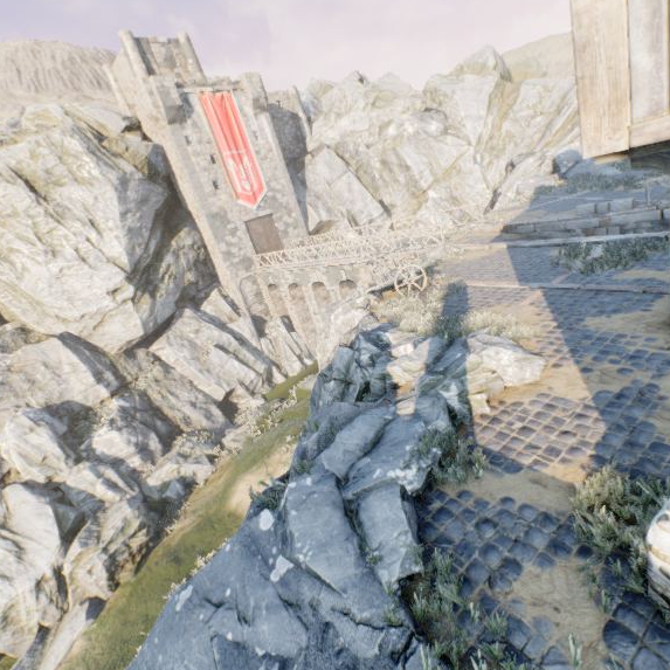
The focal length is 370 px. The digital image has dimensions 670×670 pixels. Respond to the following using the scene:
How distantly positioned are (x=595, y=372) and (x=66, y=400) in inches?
1033

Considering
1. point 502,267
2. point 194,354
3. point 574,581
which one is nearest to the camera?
point 574,581

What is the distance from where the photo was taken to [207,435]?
970 inches

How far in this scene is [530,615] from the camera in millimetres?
3707

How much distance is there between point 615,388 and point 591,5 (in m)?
5.86

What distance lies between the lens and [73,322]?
24.5 meters

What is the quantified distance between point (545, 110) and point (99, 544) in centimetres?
4288

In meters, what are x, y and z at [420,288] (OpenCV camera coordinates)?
(3.10, -1.71, 13.35)

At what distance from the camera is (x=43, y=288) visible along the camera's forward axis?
23.4 metres

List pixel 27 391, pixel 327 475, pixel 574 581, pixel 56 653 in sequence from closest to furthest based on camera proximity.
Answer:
pixel 574 581
pixel 327 475
pixel 56 653
pixel 27 391

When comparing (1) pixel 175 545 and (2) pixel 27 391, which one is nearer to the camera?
(1) pixel 175 545

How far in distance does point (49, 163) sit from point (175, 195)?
819 centimetres

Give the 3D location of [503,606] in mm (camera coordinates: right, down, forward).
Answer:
(1716, 2744, 3853)

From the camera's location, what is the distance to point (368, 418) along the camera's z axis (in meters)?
7.08

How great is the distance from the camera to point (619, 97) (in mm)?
2105

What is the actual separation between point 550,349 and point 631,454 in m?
3.14

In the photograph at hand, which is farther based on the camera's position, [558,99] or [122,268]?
[558,99]

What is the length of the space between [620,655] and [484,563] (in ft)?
4.25

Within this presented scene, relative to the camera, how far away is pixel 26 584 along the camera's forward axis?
641 inches

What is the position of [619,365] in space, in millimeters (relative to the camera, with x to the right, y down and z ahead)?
(5094, 532, 6592)

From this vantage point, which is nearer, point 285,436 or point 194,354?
point 285,436

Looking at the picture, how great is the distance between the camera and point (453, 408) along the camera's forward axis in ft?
21.7

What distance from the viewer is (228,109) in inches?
1148
